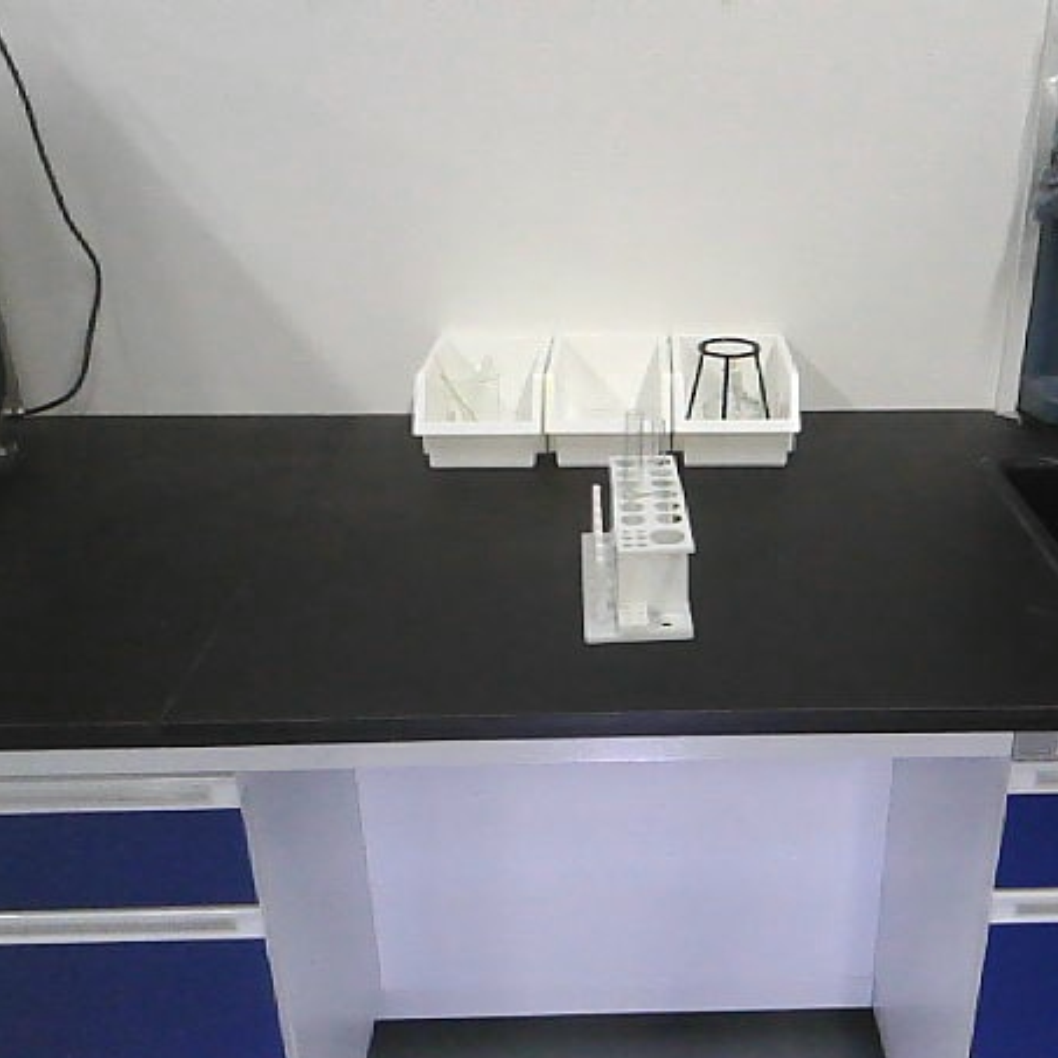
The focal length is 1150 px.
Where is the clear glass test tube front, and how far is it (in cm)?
(634, 456), 117.2 cm
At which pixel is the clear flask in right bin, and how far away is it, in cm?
(743, 398), 152.7 cm
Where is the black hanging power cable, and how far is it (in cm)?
(101, 274), 153.5 cm
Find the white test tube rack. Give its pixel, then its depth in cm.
(634, 582), 106.9 cm
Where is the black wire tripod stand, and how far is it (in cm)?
(704, 351), 154.8 cm
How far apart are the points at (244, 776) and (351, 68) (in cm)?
91.6
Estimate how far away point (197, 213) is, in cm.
150.5
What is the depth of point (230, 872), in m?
1.040
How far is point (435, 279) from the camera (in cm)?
153.6
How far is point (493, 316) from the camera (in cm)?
155.0
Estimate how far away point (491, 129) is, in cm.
146.1
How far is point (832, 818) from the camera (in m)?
1.452
